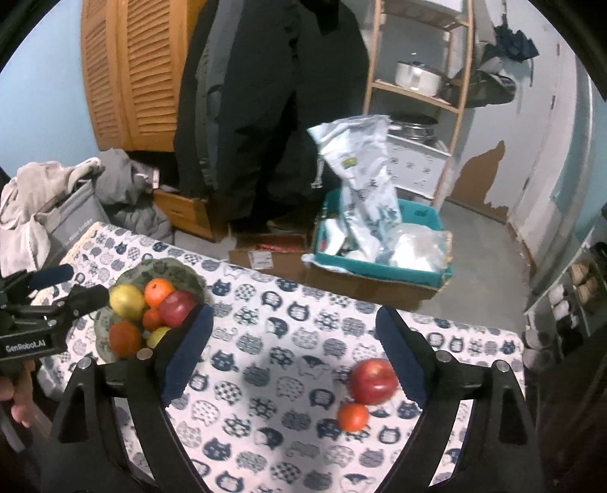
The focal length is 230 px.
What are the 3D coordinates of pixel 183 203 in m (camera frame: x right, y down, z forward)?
(-0.456, -0.175, 0.886)

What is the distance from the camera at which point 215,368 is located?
0.992 ft

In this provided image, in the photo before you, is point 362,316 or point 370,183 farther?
point 370,183

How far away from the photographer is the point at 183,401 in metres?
0.264

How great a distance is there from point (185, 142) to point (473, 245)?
1.519 metres

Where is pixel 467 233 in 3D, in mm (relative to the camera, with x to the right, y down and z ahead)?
(1099, -77, 1180)

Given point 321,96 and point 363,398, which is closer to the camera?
point 363,398

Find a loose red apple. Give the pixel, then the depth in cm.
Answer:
[373, 380], 26.2 cm

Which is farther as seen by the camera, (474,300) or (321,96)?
(474,300)

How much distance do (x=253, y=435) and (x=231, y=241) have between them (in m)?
0.850

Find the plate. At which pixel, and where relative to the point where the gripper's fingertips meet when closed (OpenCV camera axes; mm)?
(182, 274), offset (-225, 23, 304)

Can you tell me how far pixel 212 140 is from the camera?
21.14 inches

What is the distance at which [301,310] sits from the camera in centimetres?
38.9

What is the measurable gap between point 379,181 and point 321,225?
20.6 centimetres

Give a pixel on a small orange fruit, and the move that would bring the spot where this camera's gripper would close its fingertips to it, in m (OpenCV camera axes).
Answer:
(352, 416), offset (0.079, 0.196, 0.119)

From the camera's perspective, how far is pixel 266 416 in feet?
0.880

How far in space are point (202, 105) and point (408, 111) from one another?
0.734 metres

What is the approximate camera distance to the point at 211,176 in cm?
61.8

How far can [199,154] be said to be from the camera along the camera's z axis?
59.2cm

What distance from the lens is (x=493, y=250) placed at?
107.4cm
